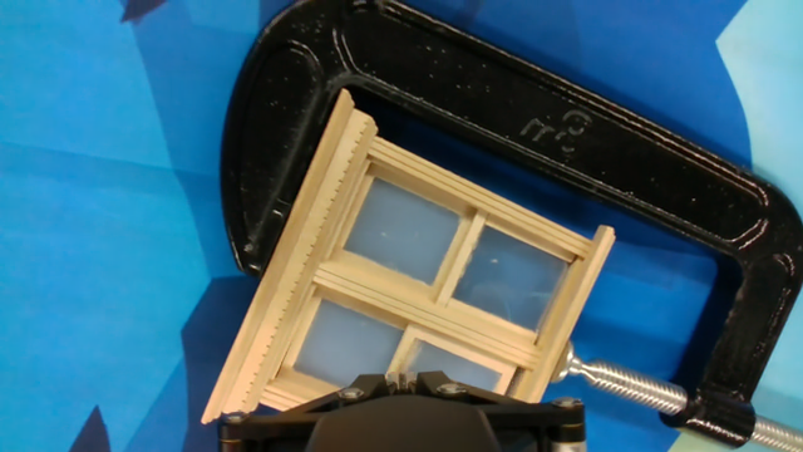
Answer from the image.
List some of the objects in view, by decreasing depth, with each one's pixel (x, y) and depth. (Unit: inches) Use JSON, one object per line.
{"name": "wooden miniature window", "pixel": [385, 259], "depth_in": 11.0}
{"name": "black metal C-clamp", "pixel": [507, 106], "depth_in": 10.5}

